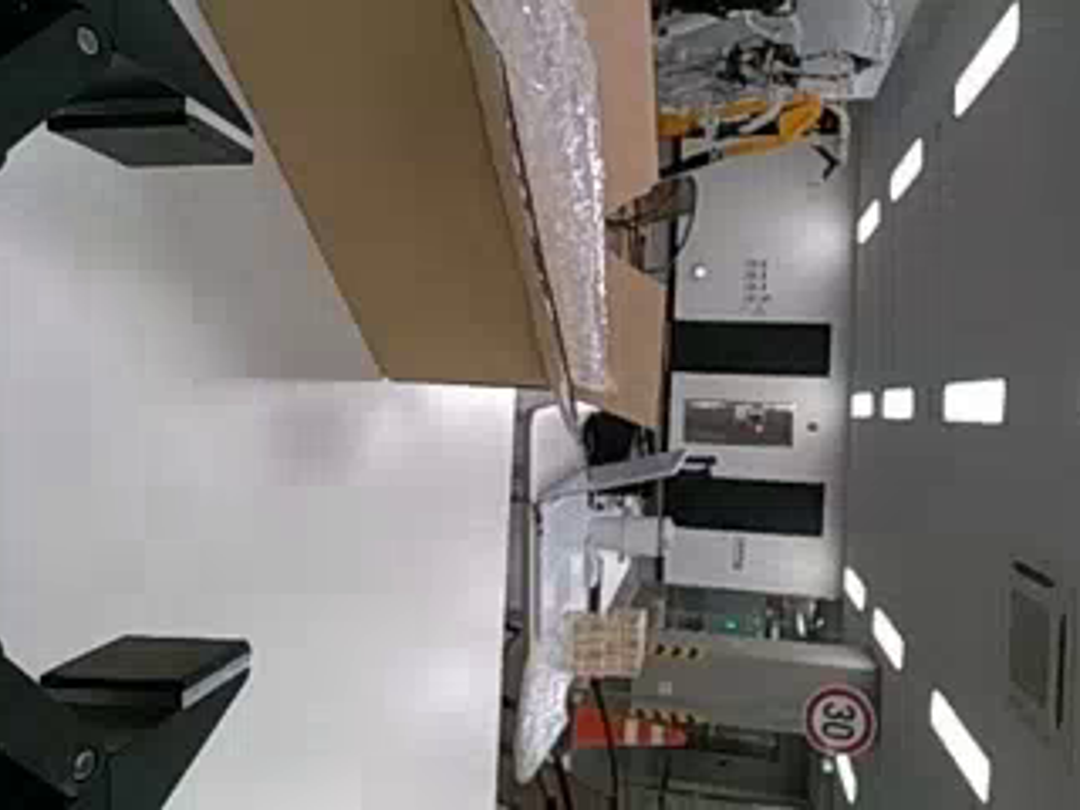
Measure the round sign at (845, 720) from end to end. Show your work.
True span ≈ 42.6 cm
Edges: (808, 720), (875, 720)
Span in pixels = 875 − 808 = 67 px
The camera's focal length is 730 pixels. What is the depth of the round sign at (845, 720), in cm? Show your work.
Depth = focal length × true span / span in pixels = 730 × 42.6 / 67 = 464.1 cm
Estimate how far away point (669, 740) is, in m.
4.829
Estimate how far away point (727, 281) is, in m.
10.331
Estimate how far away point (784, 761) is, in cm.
1105.2
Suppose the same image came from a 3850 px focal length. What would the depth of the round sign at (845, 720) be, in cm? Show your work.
Depth = focal length × true span / span in pixels = 3850 × 42.6 / 67 = 2447.9 cm
